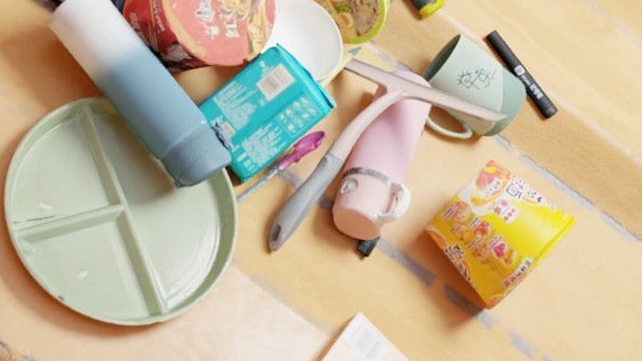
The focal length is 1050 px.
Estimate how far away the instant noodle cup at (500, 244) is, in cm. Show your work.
Opposite edges: (571, 216), (483, 307)
Actual size across the line of sight ~ 13.6 cm
Size in the image = sqrt((571 - 483)**2 + (307 - 216)**2) = 127 px
Depth = focal length * actual size / size in the image = 1050 * 13.6 / 127 = 112.4 cm
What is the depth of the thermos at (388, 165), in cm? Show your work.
Opposite edges: (404, 99), (360, 247)
Actual size across the line of sight ~ 16.7 cm
Size in the image = sqrt((404 - 360)**2 + (247 - 99)**2) = 154 px
Depth = focal length * actual size / size in the image = 1050 * 16.7 / 154 = 113.9 cm
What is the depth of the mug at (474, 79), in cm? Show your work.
Opposite edges: (430, 62), (508, 124)
Actual size across the line of sight ~ 11.8 cm
Size in the image = sqrt((508 - 430)**2 + (124 - 62)**2) = 100 px
Depth = focal length * actual size / size in the image = 1050 * 11.8 / 100 = 123.9 cm
